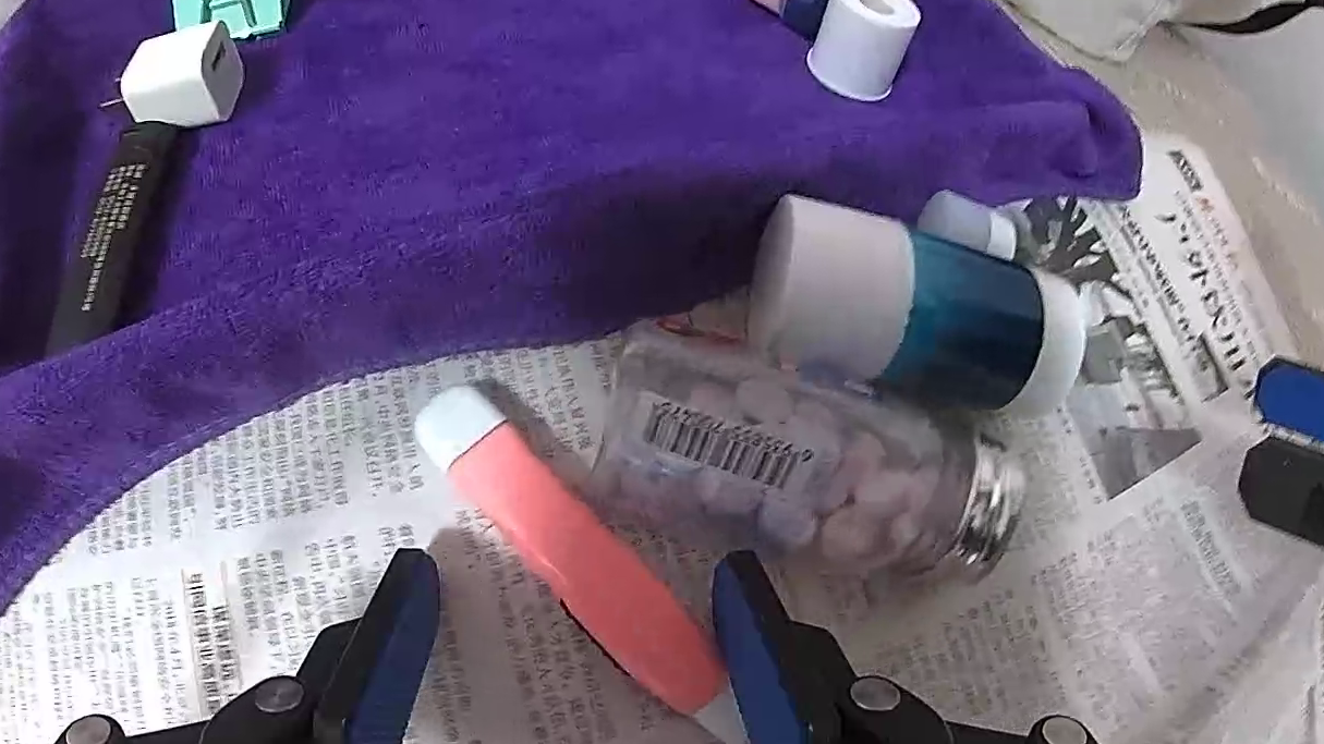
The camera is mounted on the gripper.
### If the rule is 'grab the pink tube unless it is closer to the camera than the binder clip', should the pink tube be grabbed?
No

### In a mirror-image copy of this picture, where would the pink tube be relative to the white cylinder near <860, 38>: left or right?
Right

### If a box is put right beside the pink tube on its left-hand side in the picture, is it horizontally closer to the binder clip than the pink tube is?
Yes

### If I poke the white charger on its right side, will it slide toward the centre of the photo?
No

